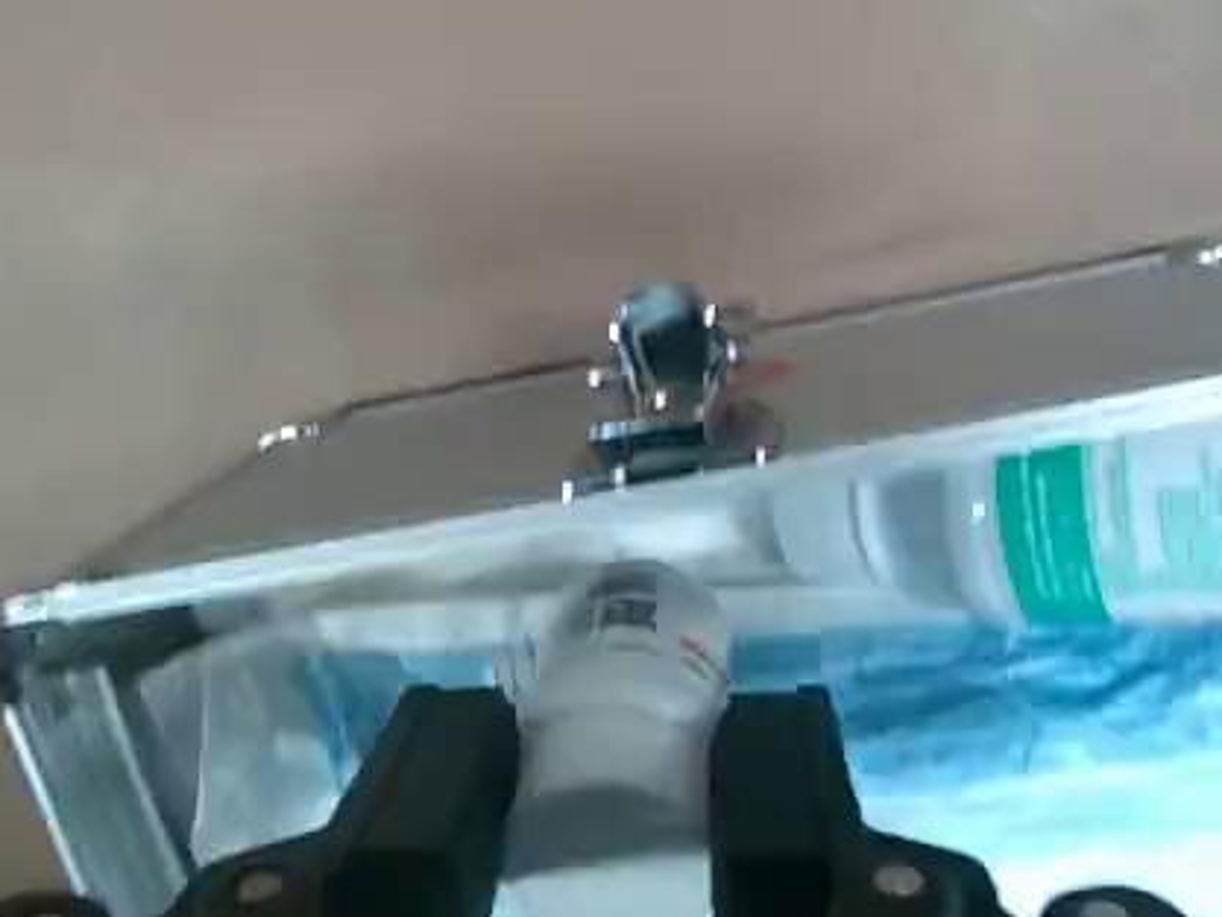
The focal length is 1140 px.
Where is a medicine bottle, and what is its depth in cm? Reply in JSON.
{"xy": [613, 733], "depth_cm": 13.0}
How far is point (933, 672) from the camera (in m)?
0.199
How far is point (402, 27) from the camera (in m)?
0.276
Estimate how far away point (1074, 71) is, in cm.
26.0
